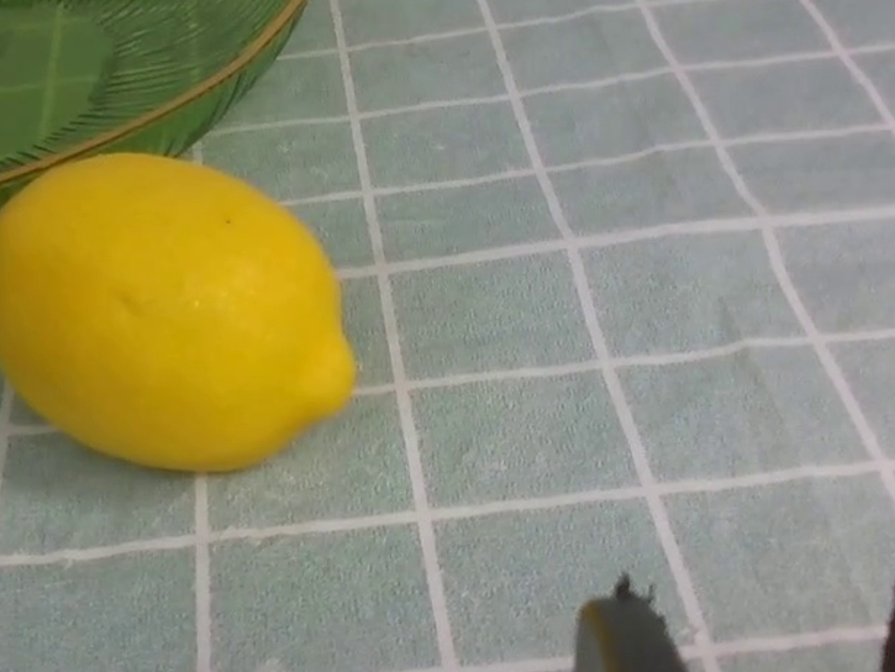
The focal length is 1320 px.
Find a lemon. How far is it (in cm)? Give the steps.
Position in the image: (161, 308)
Endpoints: (130, 153), (196, 471)
Span in the image = sqrt((196 - 130)^2 + (471 - 153)^2) = 325 px
Actual span ≈ 7.0 cm
Distance from the camera = focal length * actual span / span in the image = 1320 * 7.0 / 325 = 28.4 cm
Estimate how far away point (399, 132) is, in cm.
39.3
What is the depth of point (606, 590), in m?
0.27
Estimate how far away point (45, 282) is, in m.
0.27
